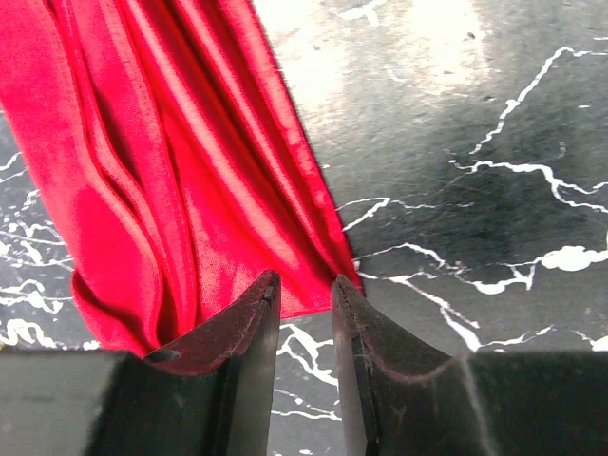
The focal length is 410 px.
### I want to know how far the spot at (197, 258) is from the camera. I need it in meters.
0.199 m

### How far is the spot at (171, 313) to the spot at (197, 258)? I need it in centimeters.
4.4 cm

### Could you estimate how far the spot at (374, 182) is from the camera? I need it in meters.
0.149 m

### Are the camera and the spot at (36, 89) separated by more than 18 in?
no

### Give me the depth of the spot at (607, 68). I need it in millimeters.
105 mm

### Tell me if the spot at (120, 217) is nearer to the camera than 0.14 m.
no

